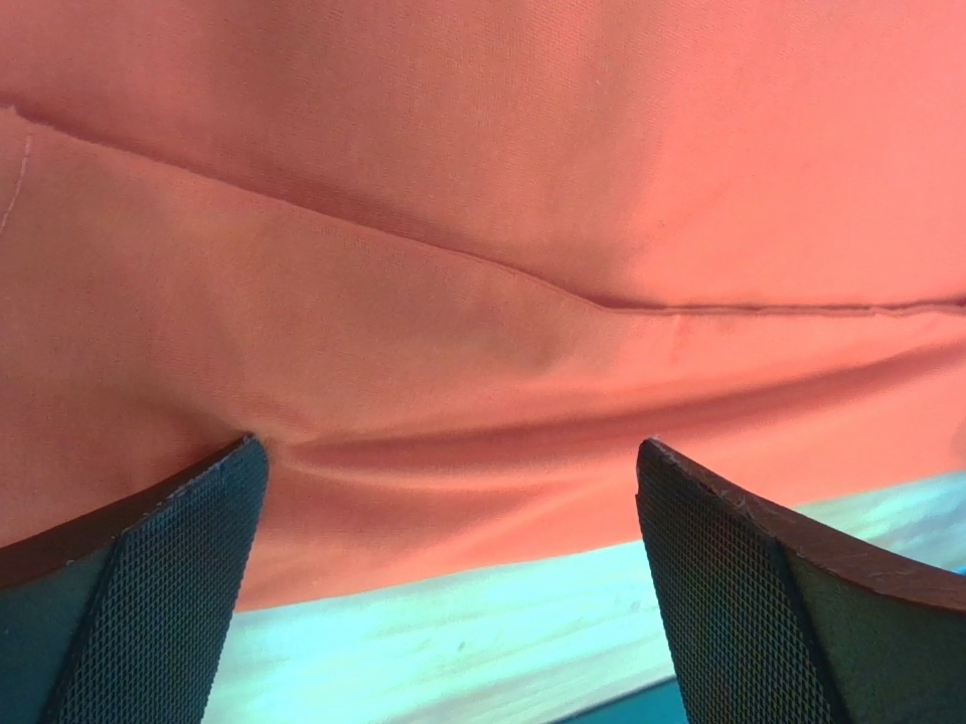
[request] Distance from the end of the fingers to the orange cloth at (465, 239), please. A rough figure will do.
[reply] About 5 cm
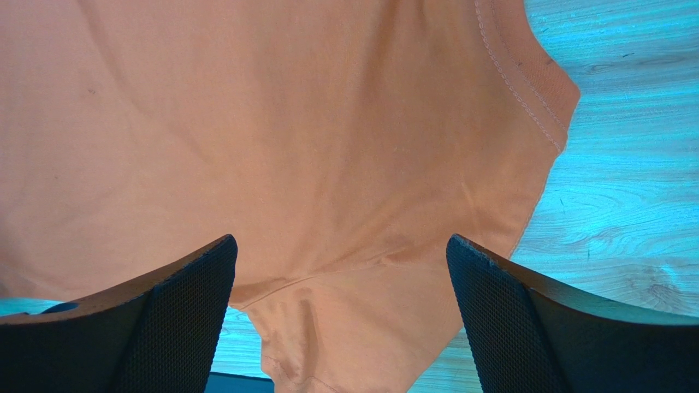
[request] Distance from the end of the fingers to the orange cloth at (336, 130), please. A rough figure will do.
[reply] About 11 cm
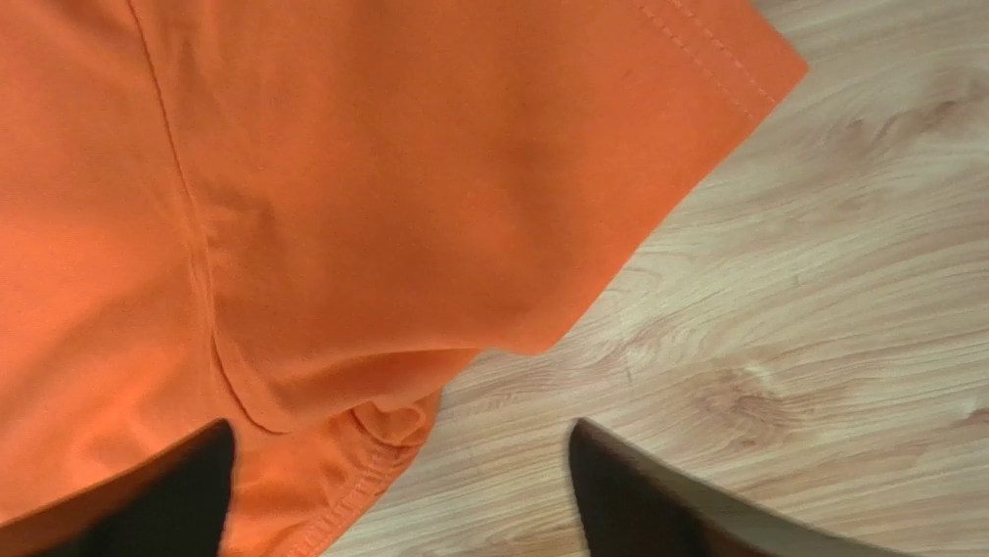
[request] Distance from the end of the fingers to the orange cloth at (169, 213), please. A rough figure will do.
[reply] About 10 cm
